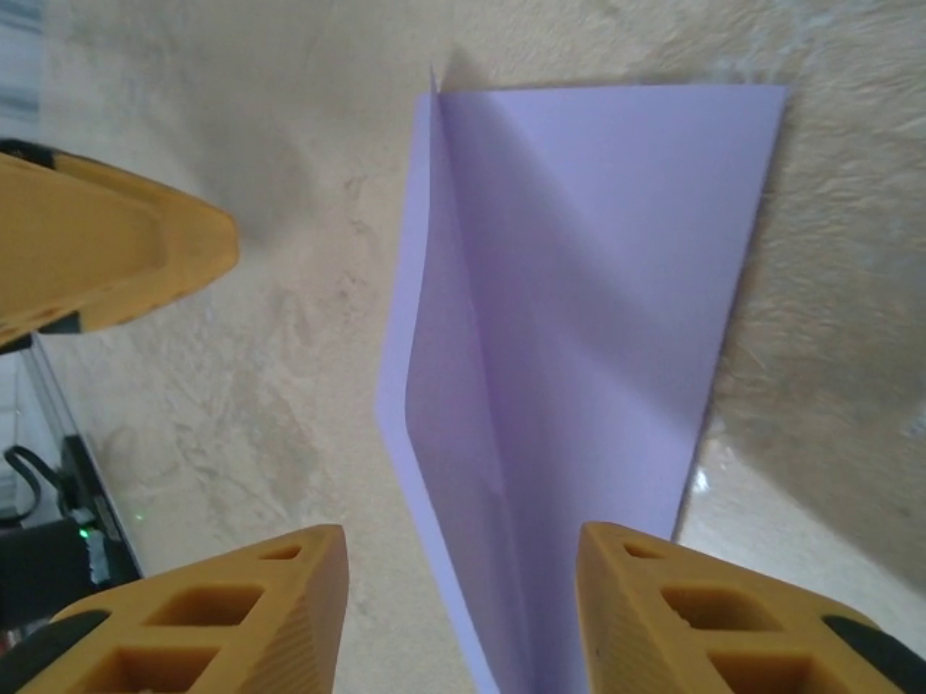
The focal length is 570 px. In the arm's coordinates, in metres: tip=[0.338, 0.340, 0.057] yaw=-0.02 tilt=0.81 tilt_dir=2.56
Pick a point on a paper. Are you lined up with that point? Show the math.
Paper: at (580, 220)
Spot straight below the gripper: (601, 483)
Offset right in the image ≈ -0.005 m
Offset up in the image ≈ 0.059 m
Image right, in the arm's axes = (cos(yaw), sin(yaw)) = (cos(-0.02), sin(-0.02)) = (1.000, -0.020)
Image up, in the arm's axes = (-sin(yaw), cos(yaw)) = (0.020, 1.000)
Move = offset right * image right + offset up * image up = -0.005 * (1.000, -0.020) + 0.059 * (0.020, 1.000) = (-0.004, 0.059) m
Target = tip + move = (0.338, 0.340) + (-0.004, 0.059) = (0.334, 0.399) m
Distance to move = sqrt((-0.004)^2 + 0.059^2) = 0.059 m
Lined up (within 0.02 m)? 0.059 >= 0.02, so no
